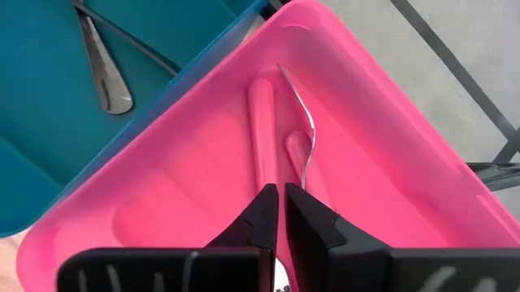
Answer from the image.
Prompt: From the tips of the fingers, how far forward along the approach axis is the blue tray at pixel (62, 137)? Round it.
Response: 7cm

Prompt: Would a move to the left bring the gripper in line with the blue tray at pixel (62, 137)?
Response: yes

